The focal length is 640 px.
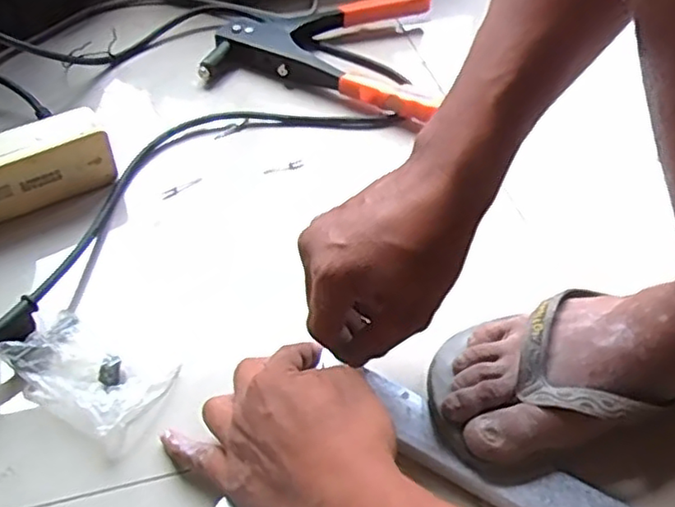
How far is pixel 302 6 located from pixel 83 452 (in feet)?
1.80

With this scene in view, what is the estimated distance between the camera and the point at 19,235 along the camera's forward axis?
50.6cm

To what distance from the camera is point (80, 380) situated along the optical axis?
1.359 feet

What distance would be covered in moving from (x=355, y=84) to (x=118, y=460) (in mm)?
392

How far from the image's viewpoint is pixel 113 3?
70.6cm

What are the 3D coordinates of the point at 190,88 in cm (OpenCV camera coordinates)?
(-15.4, -17.2, 66.3)

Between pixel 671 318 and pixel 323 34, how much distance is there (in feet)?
1.52

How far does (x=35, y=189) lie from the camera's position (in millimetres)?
498

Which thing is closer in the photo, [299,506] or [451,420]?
[299,506]

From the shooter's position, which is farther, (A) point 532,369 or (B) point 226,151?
(B) point 226,151

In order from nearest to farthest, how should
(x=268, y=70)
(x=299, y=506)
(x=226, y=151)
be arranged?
(x=299, y=506)
(x=226, y=151)
(x=268, y=70)

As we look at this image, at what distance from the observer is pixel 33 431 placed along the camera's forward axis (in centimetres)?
39.7

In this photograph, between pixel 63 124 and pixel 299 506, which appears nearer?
pixel 299 506

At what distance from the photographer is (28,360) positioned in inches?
15.94

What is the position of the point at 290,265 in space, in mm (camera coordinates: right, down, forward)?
(-43, 11, 585)

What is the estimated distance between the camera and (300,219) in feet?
1.92

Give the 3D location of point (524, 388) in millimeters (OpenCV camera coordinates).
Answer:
(113, 82, 393)

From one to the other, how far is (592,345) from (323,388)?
175mm

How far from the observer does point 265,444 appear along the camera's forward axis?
1.085ft

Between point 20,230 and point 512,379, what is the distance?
0.39 metres

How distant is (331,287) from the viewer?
0.35 m

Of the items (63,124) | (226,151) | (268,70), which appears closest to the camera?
(63,124)

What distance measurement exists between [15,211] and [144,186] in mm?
104
